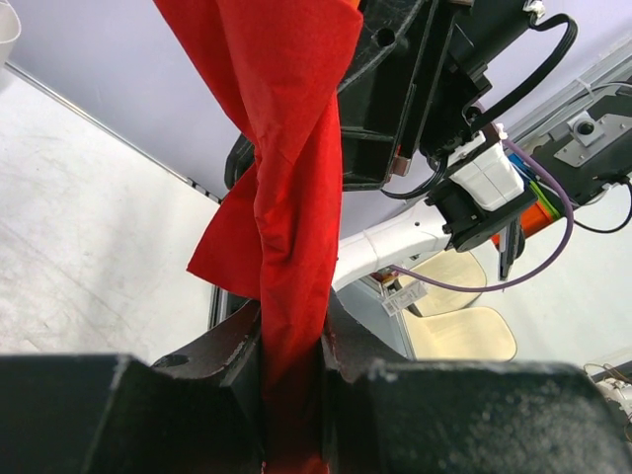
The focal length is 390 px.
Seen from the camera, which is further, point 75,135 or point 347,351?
point 75,135

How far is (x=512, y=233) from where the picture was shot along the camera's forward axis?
674 millimetres

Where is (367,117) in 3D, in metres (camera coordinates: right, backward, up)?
(0.025, -0.178, 0.057)

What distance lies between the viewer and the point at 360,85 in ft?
0.549

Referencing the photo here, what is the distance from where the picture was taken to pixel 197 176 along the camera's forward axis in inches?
29.61

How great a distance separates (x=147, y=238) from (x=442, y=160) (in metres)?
0.412

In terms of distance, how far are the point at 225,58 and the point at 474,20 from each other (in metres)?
0.187

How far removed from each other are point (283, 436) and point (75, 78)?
0.708 metres

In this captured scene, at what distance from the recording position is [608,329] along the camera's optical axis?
1.826 metres

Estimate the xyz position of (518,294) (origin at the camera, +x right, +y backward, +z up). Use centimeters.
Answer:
(110.2, -207.4, -28.7)

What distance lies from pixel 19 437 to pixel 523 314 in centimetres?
233.3

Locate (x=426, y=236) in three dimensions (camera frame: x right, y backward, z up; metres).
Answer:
(0.146, -0.506, 0.006)

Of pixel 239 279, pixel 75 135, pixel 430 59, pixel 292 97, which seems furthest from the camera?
pixel 75 135

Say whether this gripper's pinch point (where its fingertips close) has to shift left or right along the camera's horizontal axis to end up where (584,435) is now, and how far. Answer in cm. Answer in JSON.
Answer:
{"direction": "right", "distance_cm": 2.9}

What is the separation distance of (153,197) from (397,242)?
0.373 meters

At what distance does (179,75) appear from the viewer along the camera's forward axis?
0.622 meters

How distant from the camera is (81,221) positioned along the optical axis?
0.474 metres

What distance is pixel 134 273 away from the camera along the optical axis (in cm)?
49.2

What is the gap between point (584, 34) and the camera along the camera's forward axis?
613 mm

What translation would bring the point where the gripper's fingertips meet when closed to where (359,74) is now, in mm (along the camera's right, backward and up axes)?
(23, 0, 82)

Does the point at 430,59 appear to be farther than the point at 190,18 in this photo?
Yes

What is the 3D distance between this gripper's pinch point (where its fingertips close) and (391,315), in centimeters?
89.6

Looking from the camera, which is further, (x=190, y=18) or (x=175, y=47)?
(x=175, y=47)

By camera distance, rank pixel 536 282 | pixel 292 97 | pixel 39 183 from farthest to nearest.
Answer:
pixel 536 282 > pixel 39 183 > pixel 292 97

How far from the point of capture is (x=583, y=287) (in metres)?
1.916

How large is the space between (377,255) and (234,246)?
0.396m

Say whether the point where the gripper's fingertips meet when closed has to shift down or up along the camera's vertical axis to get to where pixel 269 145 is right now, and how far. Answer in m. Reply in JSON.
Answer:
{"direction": "up", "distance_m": 0.038}
